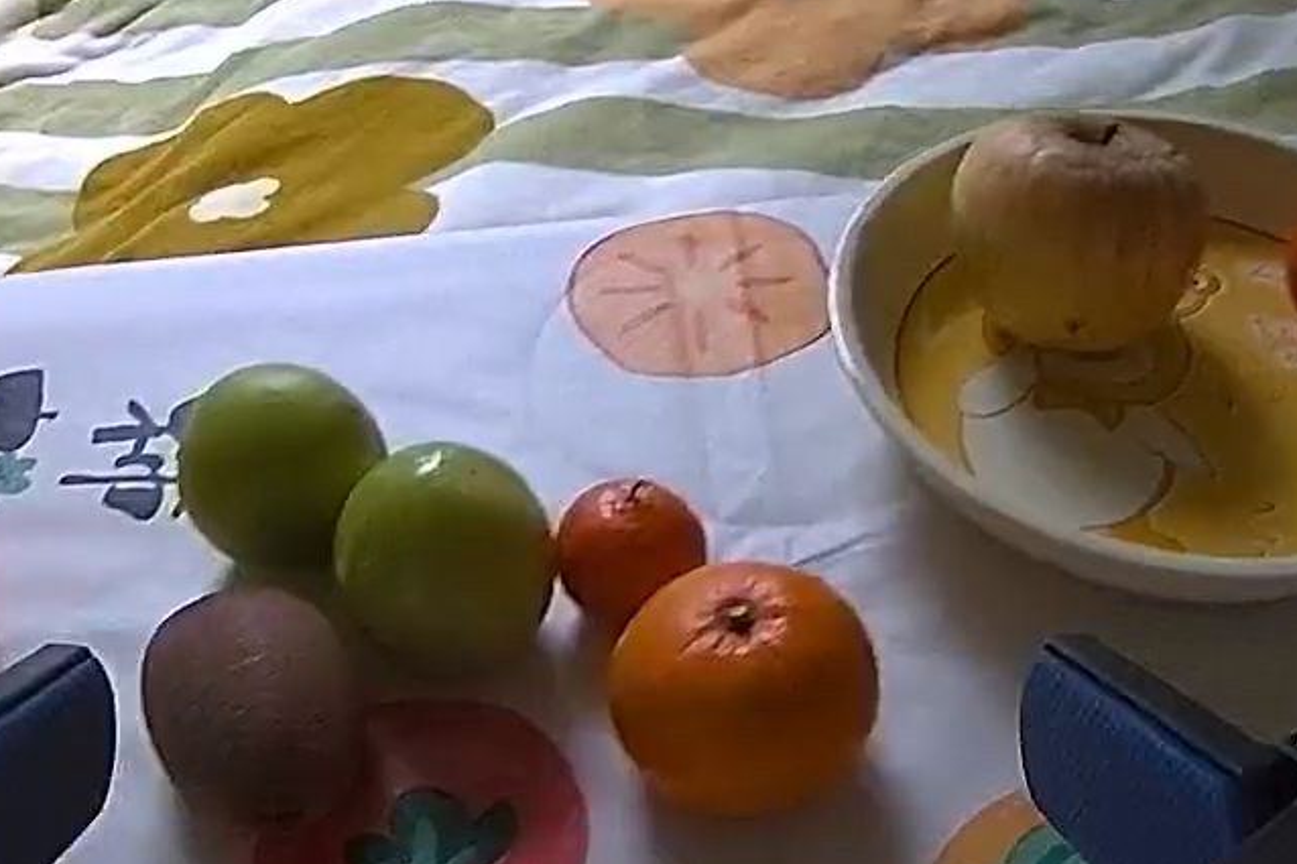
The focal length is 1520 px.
Camera-to-printed cloth near (797, 860) range, in cm?
Answer: about 31.2 cm
Kindly provide the distance between the fuzzy brown kiwi near (253, 702) and the smaller mandarin near (629, 549). Measure in cm.
Answer: about 9.5 cm
How far should the jaws open to grab the big orange near (740, 688), in cm?
Answer: about 5.8 cm
